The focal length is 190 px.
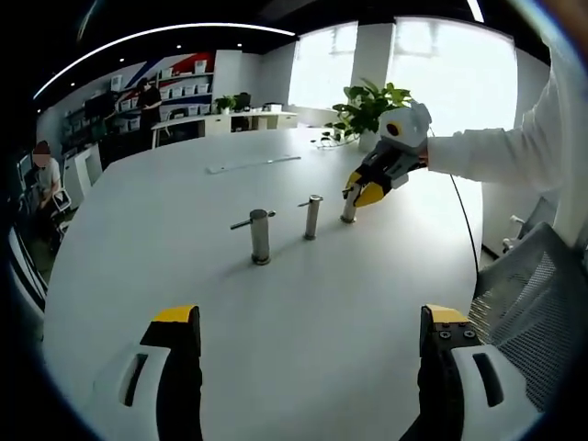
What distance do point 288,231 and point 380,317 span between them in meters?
0.172

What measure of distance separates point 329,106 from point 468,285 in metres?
3.643

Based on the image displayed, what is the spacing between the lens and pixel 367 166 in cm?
30.2

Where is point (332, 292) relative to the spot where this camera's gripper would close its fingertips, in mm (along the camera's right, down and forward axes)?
(25, 16, 88)

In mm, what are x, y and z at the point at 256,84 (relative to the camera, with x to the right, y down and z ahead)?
(-1457, -4089, 4505)

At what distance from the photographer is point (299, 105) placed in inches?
143.52

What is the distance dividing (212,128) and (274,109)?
162.2cm

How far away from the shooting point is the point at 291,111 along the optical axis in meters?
3.826

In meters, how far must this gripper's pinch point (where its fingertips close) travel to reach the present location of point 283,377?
0.071

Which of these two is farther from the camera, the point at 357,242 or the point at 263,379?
the point at 357,242

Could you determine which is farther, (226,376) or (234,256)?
(234,256)

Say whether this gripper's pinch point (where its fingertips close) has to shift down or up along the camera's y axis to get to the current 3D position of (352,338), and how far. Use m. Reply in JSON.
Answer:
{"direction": "down", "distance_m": 0.050}

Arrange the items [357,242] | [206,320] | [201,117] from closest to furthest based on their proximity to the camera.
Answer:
[206,320]
[357,242]
[201,117]

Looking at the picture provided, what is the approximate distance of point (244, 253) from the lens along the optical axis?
0.779 feet

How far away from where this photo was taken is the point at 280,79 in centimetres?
377.5

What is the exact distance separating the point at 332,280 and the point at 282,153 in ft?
1.716

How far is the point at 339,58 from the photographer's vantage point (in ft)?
8.086

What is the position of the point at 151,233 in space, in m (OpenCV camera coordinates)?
(-0.246, 0.015, 0.236)

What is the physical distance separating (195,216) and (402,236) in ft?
1.163

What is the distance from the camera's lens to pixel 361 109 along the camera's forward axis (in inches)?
28.40

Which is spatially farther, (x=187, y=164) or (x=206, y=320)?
(x=187, y=164)

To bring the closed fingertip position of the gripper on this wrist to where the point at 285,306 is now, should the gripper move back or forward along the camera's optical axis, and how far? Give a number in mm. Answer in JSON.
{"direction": "forward", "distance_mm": 68}

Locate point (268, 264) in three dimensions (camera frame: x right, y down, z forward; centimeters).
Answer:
(-4.5, 4.8, 22.8)

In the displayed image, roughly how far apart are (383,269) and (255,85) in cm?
610.2

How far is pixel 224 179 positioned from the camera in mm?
415

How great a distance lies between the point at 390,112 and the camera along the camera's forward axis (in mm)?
242

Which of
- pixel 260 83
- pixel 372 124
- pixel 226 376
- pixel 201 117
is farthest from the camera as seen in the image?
pixel 260 83
